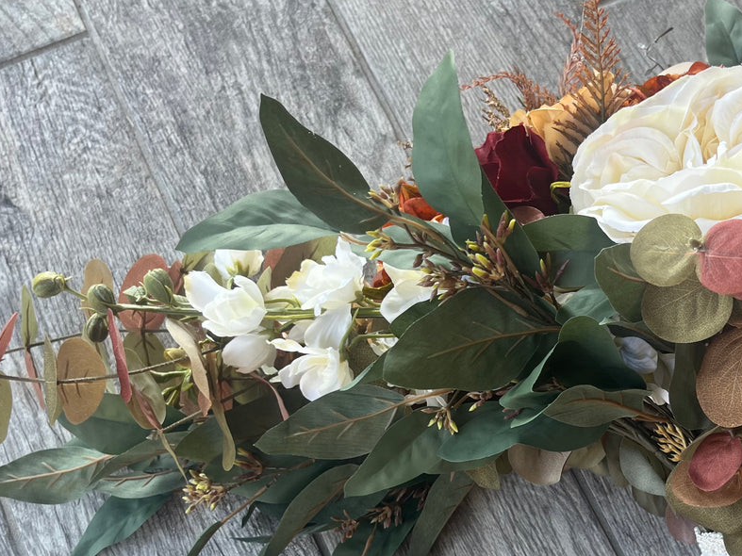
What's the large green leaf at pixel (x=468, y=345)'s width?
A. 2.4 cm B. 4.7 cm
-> B.
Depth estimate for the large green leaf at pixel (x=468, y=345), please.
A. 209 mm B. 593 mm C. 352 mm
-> B.
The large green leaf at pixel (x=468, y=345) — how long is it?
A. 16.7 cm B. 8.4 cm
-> B.
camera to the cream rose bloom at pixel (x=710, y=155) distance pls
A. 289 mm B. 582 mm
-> B.
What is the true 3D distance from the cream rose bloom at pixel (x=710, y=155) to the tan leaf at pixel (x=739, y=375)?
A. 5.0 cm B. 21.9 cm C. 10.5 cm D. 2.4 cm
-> C.
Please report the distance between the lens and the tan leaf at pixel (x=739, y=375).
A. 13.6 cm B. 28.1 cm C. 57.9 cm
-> C.
